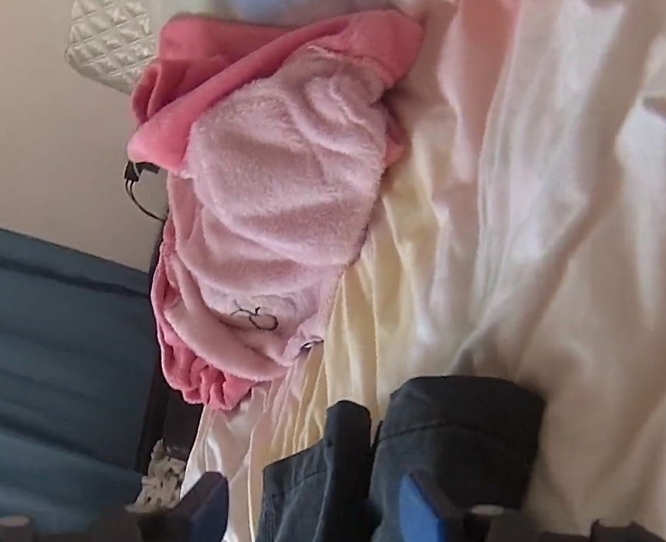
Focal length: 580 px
<question>Tell me the distance between the camera and the surface at column 112, row 110.
A: 1403mm B: 674mm C: 2920mm</question>
<answer>A</answer>
<question>Between the surface at column 283, row 207 and the surface at column 540, row 317, which is nearer the lens?
A: the surface at column 540, row 317 B: the surface at column 283, row 207</question>
<answer>A</answer>
<question>Compute the depth of the pink fleece garment at column 277, row 194 in camera coordinates.
A: 439mm B: 273mm</question>
<answer>A</answer>
